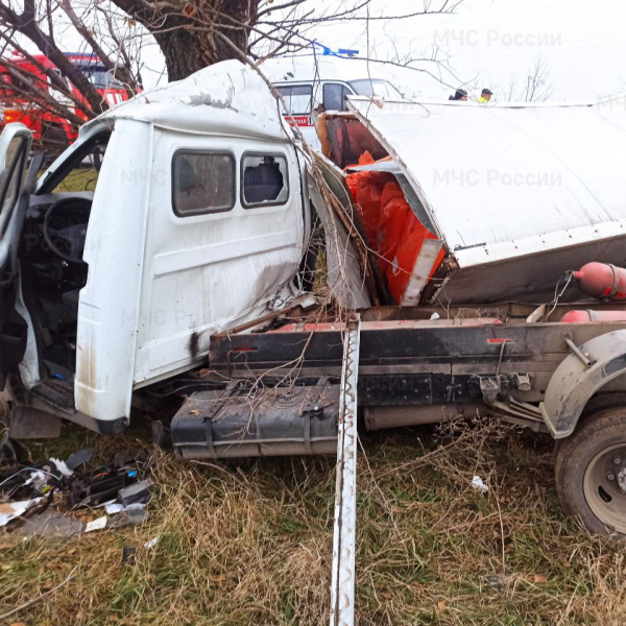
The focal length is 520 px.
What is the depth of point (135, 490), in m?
3.126
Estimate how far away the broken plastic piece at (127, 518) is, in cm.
299.0
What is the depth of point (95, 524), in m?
2.938
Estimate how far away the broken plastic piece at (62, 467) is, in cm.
341.0
